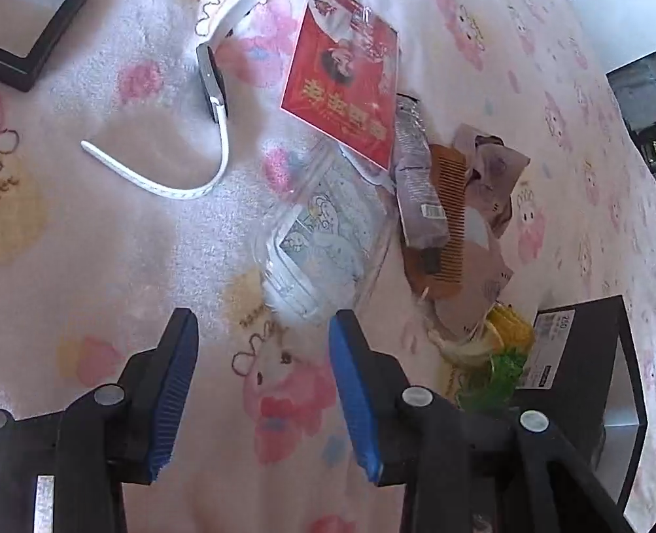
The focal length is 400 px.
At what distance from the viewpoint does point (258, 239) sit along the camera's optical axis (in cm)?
19.9

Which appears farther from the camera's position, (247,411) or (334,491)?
(334,491)

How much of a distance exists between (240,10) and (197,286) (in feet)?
0.564

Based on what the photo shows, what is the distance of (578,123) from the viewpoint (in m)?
0.566

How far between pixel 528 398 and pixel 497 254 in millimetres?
149

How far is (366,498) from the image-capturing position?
0.234 metres

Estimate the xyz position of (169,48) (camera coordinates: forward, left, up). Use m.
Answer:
(0.180, 0.082, 0.116)

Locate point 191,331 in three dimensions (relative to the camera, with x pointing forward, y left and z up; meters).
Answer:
(0.113, 0.039, -0.020)

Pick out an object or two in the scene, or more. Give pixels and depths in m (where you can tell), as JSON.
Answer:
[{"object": "clear pouch", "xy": [329, 237]}, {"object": "red booklet", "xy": [345, 73], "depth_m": 0.250}]

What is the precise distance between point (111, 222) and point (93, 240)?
0.041ft

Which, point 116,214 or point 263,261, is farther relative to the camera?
point 263,261

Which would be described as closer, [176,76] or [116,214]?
[116,214]

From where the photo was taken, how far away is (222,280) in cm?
18.5

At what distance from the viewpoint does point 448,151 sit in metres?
0.309

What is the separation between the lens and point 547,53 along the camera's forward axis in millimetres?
535

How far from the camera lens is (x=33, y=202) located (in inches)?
4.92

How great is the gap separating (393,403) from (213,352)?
4.52 inches

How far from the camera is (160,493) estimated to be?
0.148m
